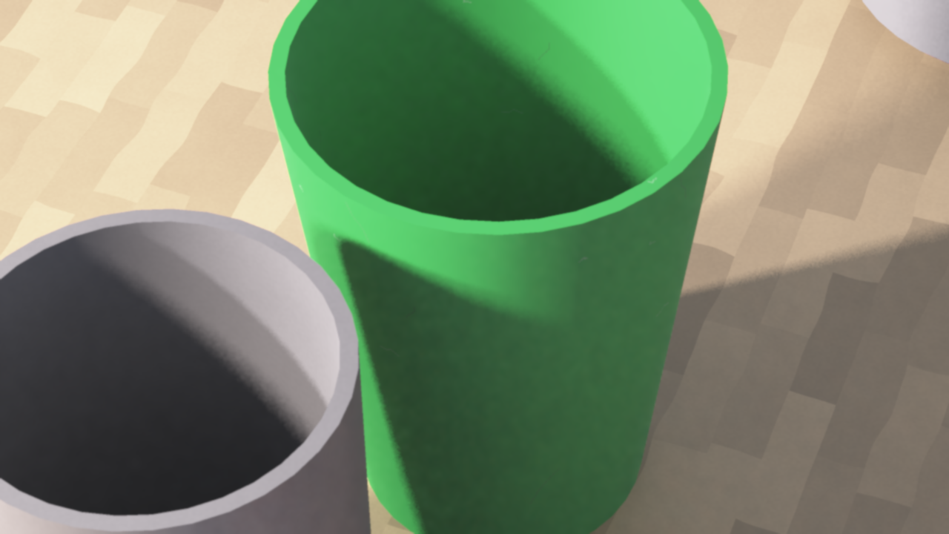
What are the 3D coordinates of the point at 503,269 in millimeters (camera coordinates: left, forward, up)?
(-5, 475, 0)

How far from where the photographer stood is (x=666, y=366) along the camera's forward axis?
0.58m

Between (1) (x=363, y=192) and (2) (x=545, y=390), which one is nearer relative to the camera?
(1) (x=363, y=192)

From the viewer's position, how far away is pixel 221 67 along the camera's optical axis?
0.65 metres

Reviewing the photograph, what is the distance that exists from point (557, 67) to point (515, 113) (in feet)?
0.05

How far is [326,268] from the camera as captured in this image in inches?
19.82

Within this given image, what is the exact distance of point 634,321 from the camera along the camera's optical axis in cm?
50.3

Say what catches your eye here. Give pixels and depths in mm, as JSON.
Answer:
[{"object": "cup", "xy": [508, 311], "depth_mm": 485}]

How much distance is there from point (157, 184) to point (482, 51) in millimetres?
114

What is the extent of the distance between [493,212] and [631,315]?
0.07 meters

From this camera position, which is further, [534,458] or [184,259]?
[534,458]

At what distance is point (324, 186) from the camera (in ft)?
1.57

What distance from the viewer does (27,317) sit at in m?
0.48

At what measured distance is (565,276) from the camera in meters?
0.48

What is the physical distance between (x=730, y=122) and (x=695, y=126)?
129 millimetres

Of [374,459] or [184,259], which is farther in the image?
[374,459]

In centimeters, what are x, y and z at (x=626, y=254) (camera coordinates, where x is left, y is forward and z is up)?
(-2.6, 48.3, 0.2)

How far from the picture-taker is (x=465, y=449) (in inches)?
20.53
